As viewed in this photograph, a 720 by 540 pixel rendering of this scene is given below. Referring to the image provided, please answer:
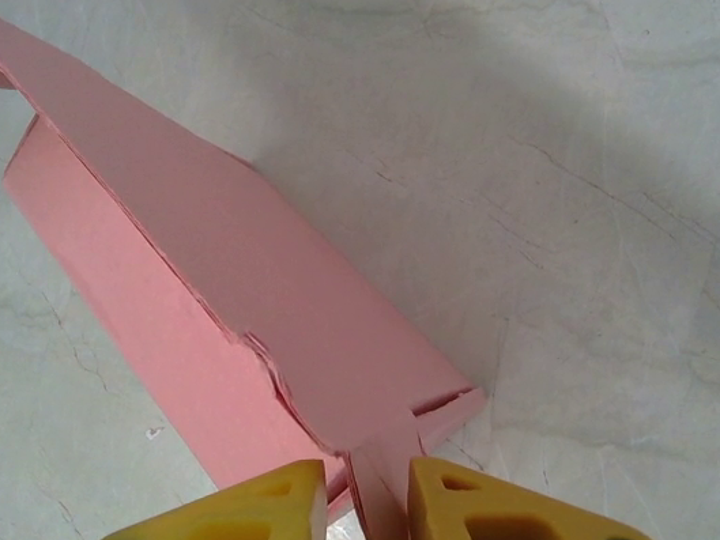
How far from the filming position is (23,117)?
0.329 m

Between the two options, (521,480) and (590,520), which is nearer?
(590,520)

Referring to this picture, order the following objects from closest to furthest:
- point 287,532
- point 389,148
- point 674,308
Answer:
point 287,532 → point 674,308 → point 389,148

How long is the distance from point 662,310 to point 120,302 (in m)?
0.178

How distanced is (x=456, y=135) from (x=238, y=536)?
0.623 feet

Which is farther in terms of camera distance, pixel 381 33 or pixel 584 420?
pixel 381 33

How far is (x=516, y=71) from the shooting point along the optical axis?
221 millimetres

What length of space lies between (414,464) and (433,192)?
6.17 inches

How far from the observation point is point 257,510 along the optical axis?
71mm

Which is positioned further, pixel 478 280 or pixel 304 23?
pixel 304 23

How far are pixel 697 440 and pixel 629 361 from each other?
3.3 centimetres

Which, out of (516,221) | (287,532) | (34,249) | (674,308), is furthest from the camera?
(34,249)

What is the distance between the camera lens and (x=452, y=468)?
83 millimetres

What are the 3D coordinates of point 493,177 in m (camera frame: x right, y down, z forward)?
(0.054, -0.037, 0.218)

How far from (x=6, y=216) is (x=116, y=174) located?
27.0cm

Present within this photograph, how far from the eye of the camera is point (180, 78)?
0.941ft

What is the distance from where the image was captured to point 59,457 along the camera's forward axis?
281 millimetres

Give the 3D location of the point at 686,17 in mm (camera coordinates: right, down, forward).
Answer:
(121, -94, 200)

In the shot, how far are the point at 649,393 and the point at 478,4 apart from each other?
171 millimetres

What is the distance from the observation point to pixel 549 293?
0.204 m

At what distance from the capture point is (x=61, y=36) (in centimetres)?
32.6

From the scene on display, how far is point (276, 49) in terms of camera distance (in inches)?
10.48

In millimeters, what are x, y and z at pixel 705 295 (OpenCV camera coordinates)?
(120, 9, 185)
